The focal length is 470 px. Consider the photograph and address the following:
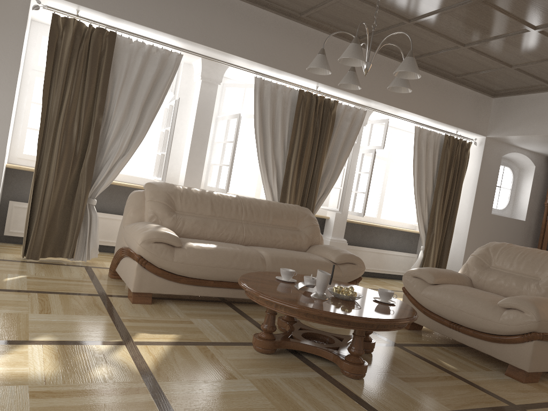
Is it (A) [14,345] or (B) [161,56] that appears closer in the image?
(A) [14,345]

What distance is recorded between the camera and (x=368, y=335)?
3.27m

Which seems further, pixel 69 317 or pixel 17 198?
pixel 17 198

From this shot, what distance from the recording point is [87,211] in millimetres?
4518

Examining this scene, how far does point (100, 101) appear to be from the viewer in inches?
174

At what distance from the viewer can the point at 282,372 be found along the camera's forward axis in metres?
2.61

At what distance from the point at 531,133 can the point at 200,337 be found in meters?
5.24

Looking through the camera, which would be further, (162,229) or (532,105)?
(532,105)

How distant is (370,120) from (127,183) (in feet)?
11.9

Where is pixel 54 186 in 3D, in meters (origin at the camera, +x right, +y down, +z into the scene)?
(-1.99, -0.17, 4.30)

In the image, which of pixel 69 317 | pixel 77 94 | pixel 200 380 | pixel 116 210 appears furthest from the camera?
pixel 116 210

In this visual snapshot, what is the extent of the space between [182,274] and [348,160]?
10.5ft

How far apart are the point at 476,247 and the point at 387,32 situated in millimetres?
3471

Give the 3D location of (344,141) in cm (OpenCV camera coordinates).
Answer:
(86, -79, 580)

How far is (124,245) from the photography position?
3892 millimetres

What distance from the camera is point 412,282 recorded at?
415cm

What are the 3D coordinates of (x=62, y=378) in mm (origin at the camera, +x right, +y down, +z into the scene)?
(-929, 759, 2088)

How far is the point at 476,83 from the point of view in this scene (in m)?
6.33

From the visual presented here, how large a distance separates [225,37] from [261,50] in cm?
42

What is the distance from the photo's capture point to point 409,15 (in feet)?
15.1

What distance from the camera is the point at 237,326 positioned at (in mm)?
3338

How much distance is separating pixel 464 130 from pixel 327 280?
4.60 metres

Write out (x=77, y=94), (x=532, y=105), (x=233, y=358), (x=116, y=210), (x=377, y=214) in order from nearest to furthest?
(x=233, y=358) < (x=77, y=94) < (x=116, y=210) < (x=532, y=105) < (x=377, y=214)
